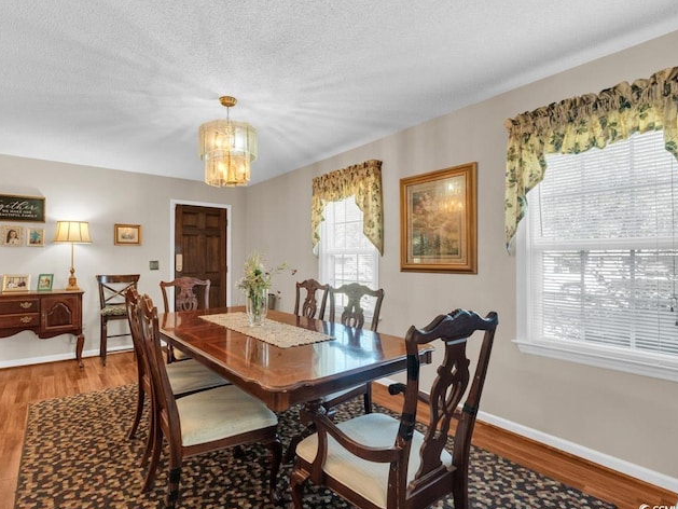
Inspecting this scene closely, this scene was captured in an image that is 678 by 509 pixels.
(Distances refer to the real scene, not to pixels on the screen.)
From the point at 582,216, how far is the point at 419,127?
159 centimetres

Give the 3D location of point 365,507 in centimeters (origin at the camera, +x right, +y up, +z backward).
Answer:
(10, -92, -137)

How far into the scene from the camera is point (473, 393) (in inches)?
57.4

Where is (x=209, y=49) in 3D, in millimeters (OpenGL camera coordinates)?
(-749, 1189, -2180)

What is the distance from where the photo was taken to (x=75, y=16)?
1892 millimetres

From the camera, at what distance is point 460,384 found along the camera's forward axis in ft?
4.60

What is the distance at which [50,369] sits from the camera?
4285 mm

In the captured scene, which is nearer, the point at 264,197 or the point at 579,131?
the point at 579,131

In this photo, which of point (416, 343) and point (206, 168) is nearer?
point (416, 343)

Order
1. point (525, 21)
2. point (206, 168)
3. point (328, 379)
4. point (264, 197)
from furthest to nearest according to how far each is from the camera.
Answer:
point (264, 197) → point (206, 168) → point (525, 21) → point (328, 379)

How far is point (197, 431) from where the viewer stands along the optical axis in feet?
5.80

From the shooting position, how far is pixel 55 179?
4.60 m

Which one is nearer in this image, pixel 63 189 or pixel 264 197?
pixel 63 189

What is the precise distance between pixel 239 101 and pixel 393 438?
2541 mm

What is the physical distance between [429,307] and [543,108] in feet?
5.67

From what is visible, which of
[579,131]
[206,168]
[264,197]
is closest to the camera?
[579,131]

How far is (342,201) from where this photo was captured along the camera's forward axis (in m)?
4.32

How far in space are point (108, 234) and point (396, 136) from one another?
3.92 metres

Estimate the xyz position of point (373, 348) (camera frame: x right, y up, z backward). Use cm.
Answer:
(19, -51, -205)

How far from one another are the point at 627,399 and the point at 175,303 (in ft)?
17.4

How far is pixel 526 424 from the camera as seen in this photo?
8.58 feet

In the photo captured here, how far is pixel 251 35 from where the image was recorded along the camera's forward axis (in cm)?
206

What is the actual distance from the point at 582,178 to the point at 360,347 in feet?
5.82
